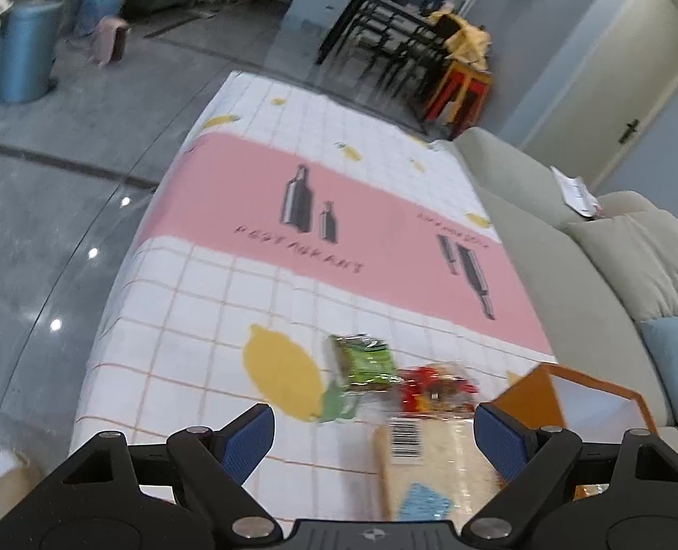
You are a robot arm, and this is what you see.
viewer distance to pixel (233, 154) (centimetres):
58
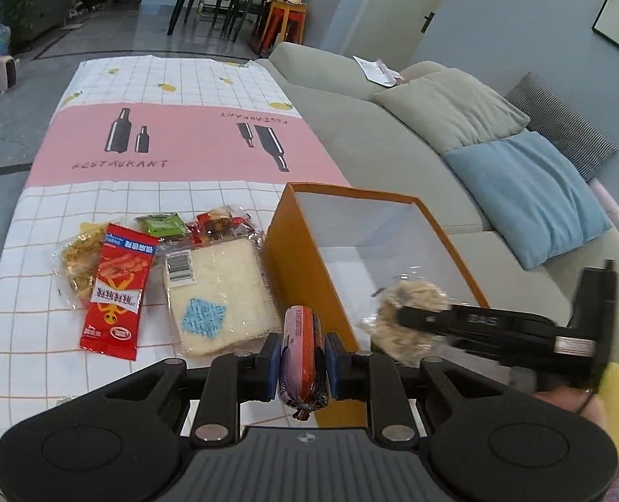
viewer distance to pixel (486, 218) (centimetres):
77
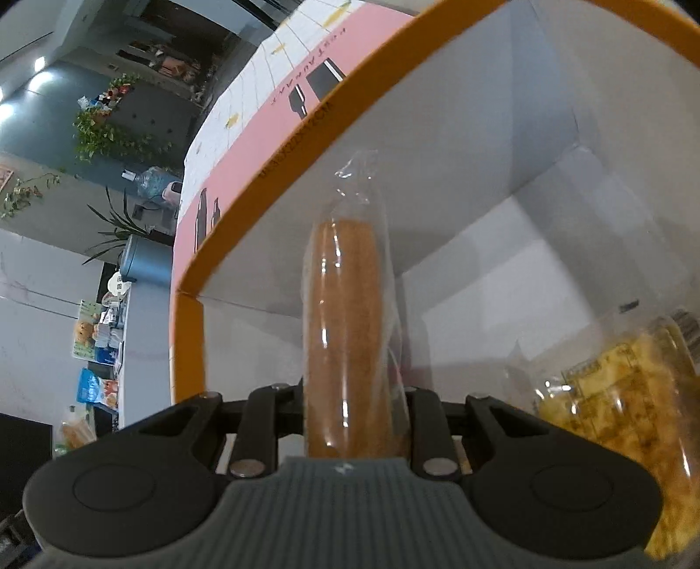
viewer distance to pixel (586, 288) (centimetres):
12
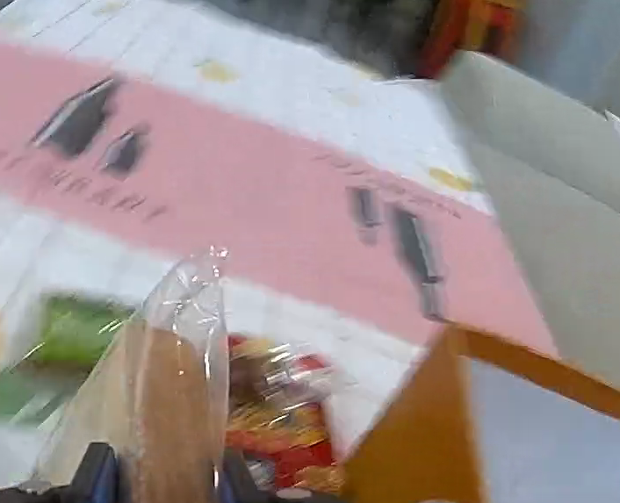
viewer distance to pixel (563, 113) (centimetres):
112
